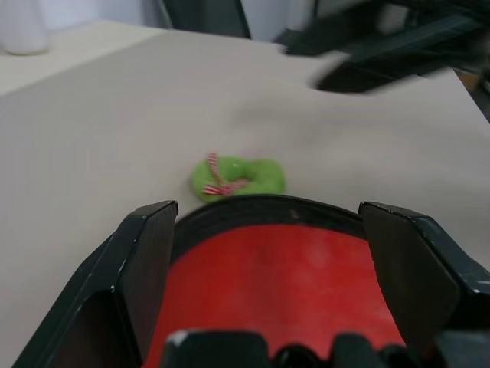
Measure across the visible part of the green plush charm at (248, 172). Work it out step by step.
Actual size ≈ 7.2 cm
Edge pixels: (192, 180), (281, 169)
Size in the image = √((281 − 192)² + (180 − 169)²) = 90 px
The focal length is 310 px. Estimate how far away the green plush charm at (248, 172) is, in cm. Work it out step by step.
Distance = focal length × actual size / size in the image = 310 × 7.2 / 90 = 24.8 cm
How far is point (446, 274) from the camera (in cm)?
6.2
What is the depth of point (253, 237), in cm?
19.4
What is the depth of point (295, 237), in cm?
19.3
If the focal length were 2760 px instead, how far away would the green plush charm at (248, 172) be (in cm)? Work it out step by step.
Distance = focal length × actual size / size in the image = 2760 × 7.2 / 90 = 220.8 cm
